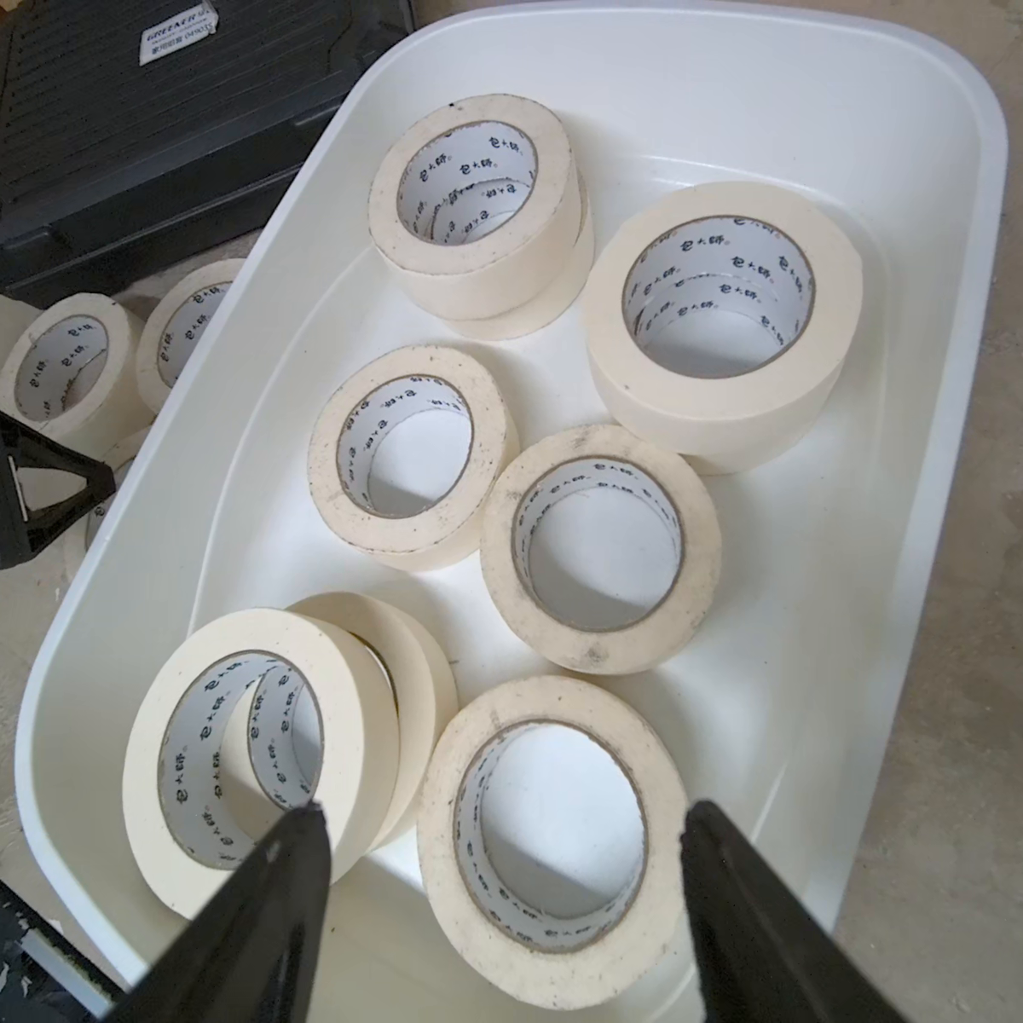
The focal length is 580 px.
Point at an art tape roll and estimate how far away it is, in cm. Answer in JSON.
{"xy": [724, 289], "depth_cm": 31.6}
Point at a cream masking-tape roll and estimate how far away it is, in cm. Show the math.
Pixel: (172, 332)
Edge pixels: (139, 390), (212, 262)
Size in the image = sqrt((212 - 139)^2 + (390 - 262)^2) = 147 px
Actual size ≈ 9.7 cm
Depth = focal length * actual size / size in the image = 580 * 9.7 / 147 = 38.3 cm
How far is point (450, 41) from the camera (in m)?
0.336
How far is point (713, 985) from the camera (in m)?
0.082
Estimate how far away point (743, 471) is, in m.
0.291
